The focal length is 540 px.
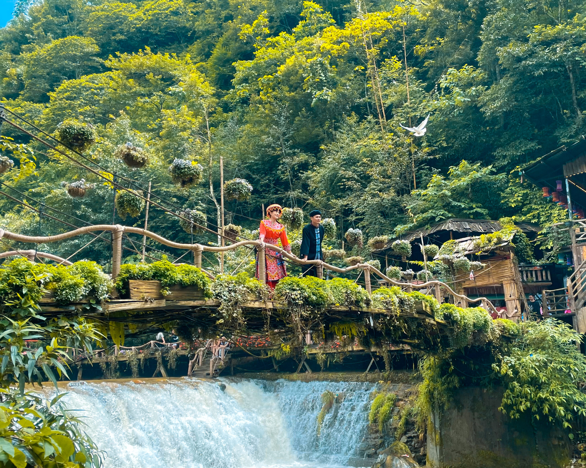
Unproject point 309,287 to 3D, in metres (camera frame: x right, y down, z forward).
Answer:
(0.24, 0.76, 7.76)

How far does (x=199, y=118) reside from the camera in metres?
29.6

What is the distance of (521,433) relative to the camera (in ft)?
42.7

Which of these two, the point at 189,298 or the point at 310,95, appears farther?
the point at 310,95

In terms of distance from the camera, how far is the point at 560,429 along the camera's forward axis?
12.9 m

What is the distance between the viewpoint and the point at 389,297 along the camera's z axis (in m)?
9.44

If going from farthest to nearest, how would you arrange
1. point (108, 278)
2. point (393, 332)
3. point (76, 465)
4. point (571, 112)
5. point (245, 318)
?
1. point (571, 112)
2. point (393, 332)
3. point (245, 318)
4. point (108, 278)
5. point (76, 465)

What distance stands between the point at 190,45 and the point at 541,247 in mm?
30614

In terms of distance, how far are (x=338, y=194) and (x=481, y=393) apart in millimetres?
12777

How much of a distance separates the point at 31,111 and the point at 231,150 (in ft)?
41.2

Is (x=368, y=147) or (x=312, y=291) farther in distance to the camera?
(x=368, y=147)

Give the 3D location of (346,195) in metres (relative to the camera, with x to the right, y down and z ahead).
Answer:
(2.43, -1.74, 24.34)

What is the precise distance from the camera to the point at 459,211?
21.6 metres

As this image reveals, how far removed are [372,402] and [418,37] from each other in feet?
72.6

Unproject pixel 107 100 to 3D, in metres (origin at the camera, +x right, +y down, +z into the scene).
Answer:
(-10.86, -7.82, 31.62)

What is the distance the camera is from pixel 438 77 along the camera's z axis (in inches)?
1109

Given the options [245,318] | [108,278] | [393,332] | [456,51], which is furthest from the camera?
[456,51]

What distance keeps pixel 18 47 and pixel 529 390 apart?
144 ft

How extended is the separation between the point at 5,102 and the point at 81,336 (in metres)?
33.2

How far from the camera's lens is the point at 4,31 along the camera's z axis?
140 ft

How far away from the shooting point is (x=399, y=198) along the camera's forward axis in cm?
2327

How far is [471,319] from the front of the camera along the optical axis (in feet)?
38.2

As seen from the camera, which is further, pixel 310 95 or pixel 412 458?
pixel 310 95
